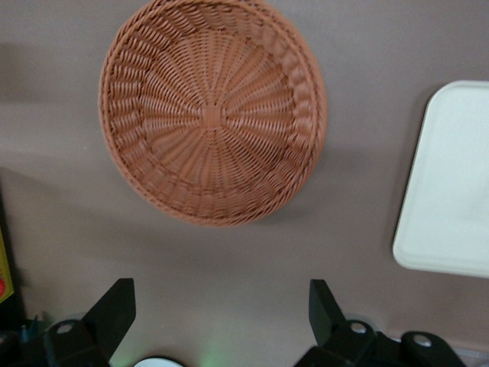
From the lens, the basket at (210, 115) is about 0.408m away.
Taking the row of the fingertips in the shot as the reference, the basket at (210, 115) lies above it.
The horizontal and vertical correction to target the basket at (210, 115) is 0.036m to the left and 0.110m up.
